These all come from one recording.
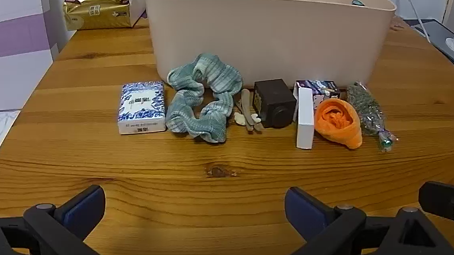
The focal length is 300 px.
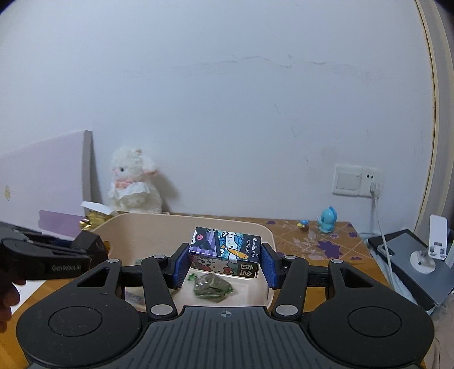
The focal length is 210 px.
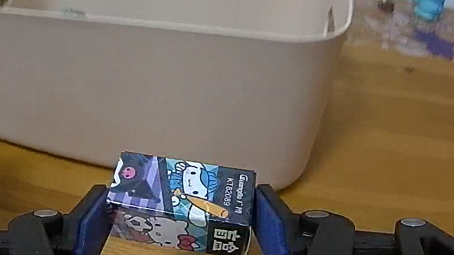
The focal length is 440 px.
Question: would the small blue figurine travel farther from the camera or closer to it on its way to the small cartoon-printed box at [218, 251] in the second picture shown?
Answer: Closer.

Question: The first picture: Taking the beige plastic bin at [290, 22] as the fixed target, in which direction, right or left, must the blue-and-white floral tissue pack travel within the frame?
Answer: Right.

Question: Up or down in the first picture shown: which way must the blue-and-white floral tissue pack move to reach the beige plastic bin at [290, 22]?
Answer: Up.

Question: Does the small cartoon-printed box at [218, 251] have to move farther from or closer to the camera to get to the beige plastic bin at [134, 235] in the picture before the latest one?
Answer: Farther.

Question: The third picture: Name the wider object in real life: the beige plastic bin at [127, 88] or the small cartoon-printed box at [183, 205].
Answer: The beige plastic bin.

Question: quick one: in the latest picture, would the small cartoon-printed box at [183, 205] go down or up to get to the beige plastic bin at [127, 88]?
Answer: Up.

